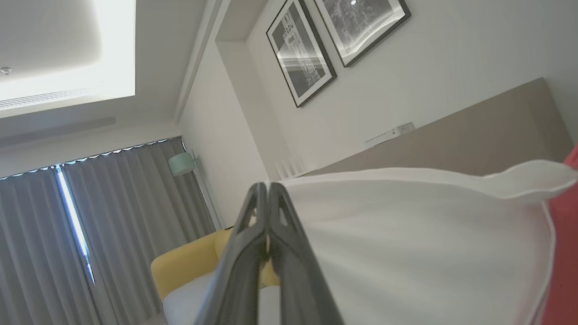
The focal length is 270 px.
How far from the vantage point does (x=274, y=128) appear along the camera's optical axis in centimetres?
213.2

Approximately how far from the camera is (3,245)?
2.385m

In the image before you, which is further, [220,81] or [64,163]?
[64,163]

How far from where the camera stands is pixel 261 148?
6.632 feet

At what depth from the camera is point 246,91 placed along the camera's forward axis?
2.099m

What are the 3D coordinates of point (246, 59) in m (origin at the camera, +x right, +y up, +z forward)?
(-0.343, 0.833, 2.193)

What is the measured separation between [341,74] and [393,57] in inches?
12.93

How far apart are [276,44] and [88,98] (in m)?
1.923

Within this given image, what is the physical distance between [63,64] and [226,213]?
6.671 ft

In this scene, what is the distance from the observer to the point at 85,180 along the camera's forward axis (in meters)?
2.922

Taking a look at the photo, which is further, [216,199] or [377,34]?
[216,199]

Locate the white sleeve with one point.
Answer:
(409, 258)

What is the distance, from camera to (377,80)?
4.652 feet

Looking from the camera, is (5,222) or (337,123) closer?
(337,123)

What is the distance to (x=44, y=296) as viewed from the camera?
2450 millimetres

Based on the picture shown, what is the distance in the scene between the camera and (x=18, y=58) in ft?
5.952

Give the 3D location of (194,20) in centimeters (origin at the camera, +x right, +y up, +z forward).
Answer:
(-75.5, 113.6, 212.4)

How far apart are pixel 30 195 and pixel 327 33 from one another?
336.6cm
